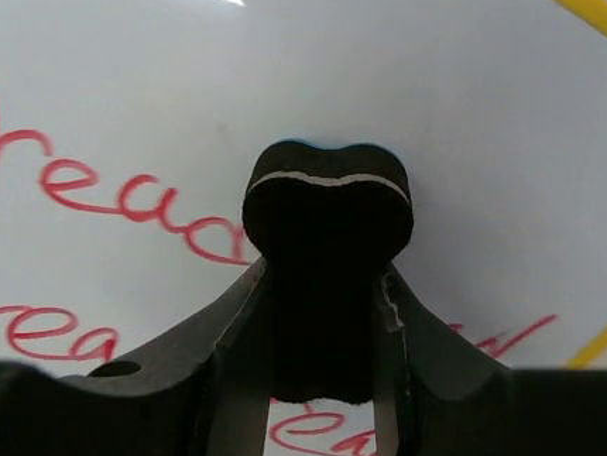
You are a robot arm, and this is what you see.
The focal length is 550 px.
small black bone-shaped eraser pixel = (328, 208)
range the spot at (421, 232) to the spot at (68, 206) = 9.7 centimeters.
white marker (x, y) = No white marker visible.
